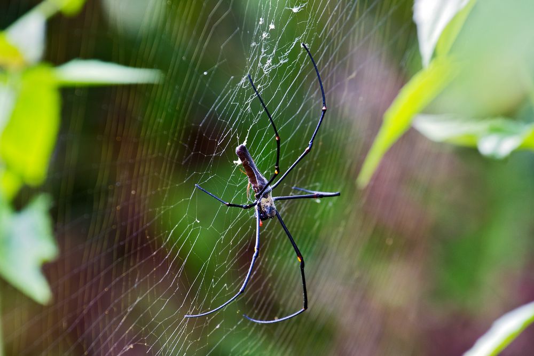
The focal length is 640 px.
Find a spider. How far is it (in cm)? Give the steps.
Pixel: (268, 199)
Edge pixels: (251, 321), (302, 43)
Size in pixels = sqrt((302 - 251)^2 + (321 - 43)^2) = 283 px
Actual size: about 14.0 cm
Distance from the camera = focal length * actual size / size in pixels = 640 * 14.0 / 283 = 31.7 cm
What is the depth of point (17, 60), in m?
0.24
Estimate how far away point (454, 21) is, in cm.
19.9
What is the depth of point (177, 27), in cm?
39.1
